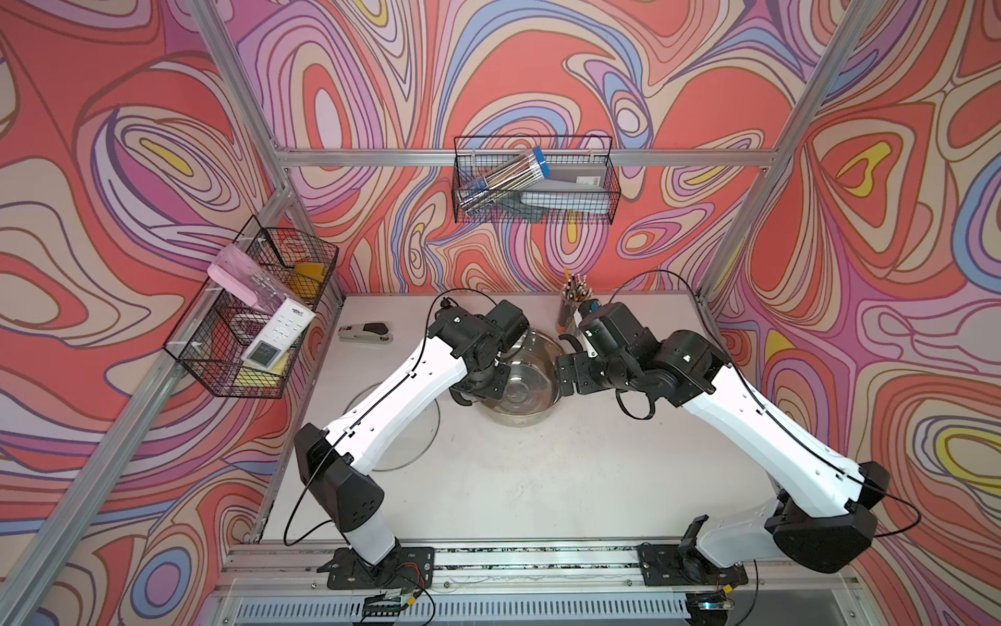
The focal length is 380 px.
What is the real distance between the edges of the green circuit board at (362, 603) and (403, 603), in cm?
8.1
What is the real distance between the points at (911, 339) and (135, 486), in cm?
124.4
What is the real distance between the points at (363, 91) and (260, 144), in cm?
26.8
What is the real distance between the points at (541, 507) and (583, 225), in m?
0.747
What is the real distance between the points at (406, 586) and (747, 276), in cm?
111.0
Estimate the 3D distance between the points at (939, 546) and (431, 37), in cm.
123.7
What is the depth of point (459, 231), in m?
1.091
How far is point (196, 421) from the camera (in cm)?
69.9
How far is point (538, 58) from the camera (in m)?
0.785
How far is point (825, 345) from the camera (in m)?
0.791
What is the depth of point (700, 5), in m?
0.725
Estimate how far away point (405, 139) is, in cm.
90.5
